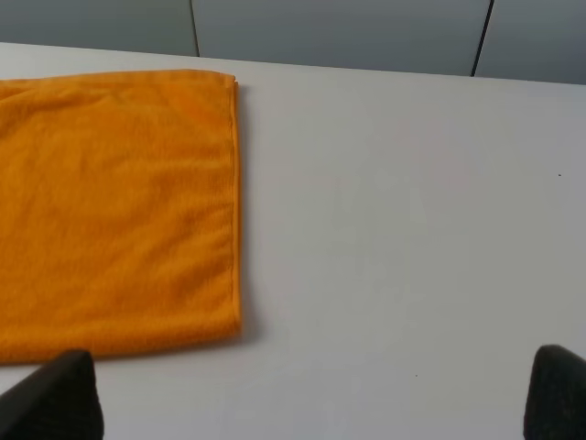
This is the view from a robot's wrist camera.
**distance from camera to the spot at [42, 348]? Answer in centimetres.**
39.0 centimetres

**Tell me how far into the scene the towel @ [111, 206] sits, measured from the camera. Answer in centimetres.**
47.7 centimetres

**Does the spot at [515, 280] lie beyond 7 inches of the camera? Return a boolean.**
True

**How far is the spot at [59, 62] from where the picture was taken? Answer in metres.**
0.652 metres

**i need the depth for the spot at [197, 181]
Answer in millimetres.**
501 millimetres

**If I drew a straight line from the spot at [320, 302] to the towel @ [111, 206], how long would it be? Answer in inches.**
7.8 inches

